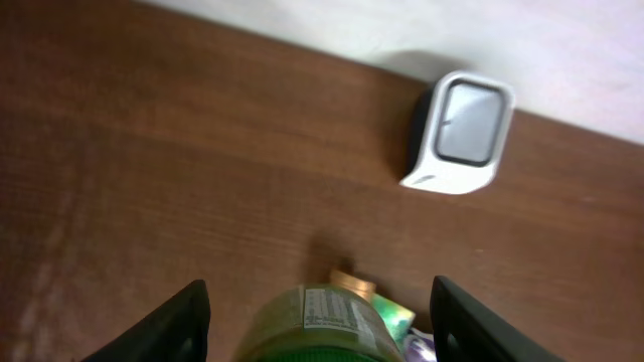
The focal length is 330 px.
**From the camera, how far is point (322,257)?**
37 centimetres

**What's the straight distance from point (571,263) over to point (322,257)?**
34 centimetres

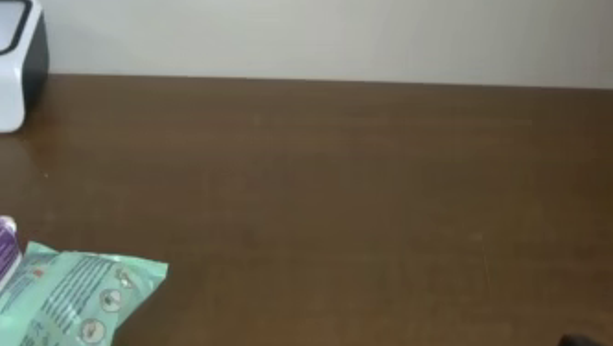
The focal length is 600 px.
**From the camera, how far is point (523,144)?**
54 centimetres

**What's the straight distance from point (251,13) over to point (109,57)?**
16 centimetres

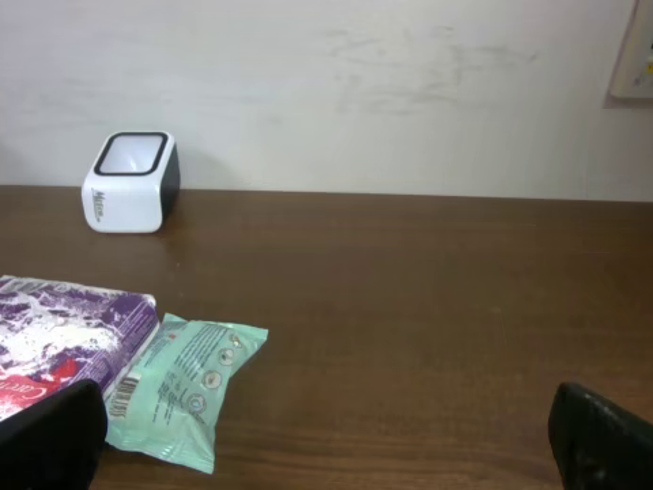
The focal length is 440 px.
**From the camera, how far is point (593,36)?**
51 centimetres

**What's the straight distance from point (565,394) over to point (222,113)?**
56 centimetres

